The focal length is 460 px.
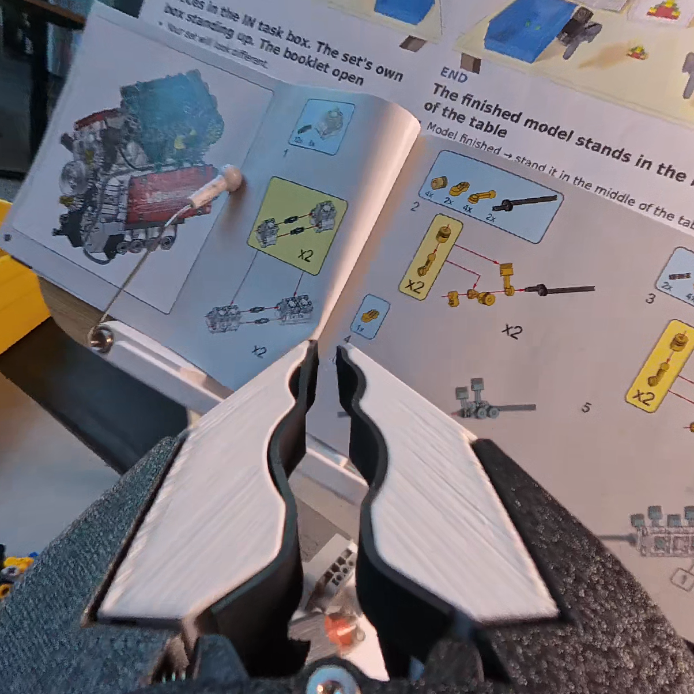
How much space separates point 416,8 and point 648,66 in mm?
90

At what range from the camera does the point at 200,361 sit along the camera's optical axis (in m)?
0.200

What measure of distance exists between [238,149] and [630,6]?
0.516ft

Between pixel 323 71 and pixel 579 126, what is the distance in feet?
0.342

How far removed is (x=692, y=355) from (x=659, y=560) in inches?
2.88

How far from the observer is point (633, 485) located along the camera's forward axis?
0.164 metres

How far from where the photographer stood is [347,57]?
208mm

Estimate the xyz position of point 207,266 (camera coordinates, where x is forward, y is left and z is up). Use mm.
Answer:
(210, 63, 33)

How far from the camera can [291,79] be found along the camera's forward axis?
21.3 centimetres

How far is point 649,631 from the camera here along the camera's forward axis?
0.195 ft

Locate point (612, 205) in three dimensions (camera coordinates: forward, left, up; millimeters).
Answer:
(174, -93, 48)

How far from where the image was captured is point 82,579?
6.3 cm

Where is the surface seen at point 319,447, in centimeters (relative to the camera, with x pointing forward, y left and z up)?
(18.1, 1.2, -4.2)

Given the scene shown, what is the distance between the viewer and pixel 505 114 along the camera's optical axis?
0.190 meters

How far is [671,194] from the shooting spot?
0.573ft

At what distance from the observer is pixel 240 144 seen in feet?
0.703

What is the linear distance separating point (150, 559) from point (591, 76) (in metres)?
0.212
